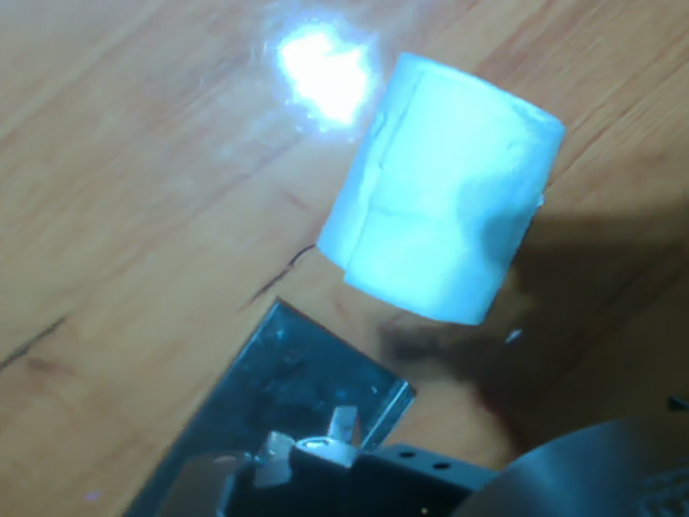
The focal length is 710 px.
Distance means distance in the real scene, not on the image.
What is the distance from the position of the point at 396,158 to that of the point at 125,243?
188 millimetres

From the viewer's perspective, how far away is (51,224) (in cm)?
42.9

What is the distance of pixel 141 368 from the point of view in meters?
0.439

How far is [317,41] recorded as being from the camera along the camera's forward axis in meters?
0.404

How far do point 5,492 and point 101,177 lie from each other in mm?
206

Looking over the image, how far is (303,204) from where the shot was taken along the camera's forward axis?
418 mm

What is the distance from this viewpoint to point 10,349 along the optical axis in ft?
1.450

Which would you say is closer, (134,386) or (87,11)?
(87,11)

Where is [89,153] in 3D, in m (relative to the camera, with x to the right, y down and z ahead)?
(-0.146, -0.060, 0.421)

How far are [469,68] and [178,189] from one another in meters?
0.181

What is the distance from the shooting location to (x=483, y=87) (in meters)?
0.309

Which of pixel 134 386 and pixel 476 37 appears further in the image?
pixel 134 386

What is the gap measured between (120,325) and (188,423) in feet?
0.235

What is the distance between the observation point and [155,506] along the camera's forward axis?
448 millimetres

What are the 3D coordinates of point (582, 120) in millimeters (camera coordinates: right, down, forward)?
(136, -79, 401)

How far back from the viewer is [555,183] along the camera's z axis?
16.03 inches

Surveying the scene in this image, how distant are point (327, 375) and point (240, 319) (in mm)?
62

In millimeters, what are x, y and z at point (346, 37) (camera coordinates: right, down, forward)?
(1, -125, 402)

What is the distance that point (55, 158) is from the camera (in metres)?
0.423

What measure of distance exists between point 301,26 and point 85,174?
0.493 feet
